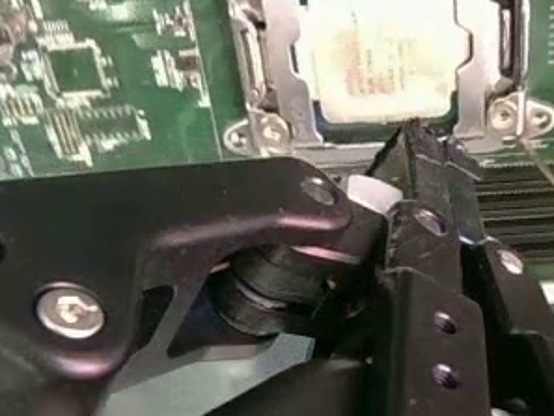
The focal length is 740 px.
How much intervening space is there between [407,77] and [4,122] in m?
0.13

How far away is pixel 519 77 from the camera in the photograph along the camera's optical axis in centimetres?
20.7

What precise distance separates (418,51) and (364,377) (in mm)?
139

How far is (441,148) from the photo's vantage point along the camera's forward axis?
0.498 ft

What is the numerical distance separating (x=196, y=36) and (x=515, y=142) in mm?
100

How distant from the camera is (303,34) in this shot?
0.21 metres

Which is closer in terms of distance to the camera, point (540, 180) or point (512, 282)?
point (512, 282)

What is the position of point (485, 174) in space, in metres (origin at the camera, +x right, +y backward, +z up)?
(0.066, -0.228, 0.011)

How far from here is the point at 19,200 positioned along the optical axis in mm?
83

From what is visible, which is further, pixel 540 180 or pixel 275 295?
pixel 540 180

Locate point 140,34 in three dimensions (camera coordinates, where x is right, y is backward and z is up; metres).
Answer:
(-0.039, -0.222, 0.050)

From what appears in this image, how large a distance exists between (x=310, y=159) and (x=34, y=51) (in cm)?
8.8

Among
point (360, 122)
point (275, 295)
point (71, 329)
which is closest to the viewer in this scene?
point (71, 329)

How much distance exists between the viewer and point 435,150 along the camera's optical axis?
150 millimetres

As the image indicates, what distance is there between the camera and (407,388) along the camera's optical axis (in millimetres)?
76

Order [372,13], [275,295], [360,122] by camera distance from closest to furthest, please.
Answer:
[275,295] < [372,13] < [360,122]

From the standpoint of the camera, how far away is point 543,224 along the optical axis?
0.24 m

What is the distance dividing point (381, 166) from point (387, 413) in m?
0.09

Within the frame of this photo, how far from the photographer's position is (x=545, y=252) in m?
0.24

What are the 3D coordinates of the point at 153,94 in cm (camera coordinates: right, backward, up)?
(-3.7, -23.2, 3.5)

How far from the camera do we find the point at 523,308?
0.11 metres

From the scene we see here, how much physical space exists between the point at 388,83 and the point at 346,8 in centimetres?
2.5

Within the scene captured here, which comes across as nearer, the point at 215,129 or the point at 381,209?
the point at 381,209
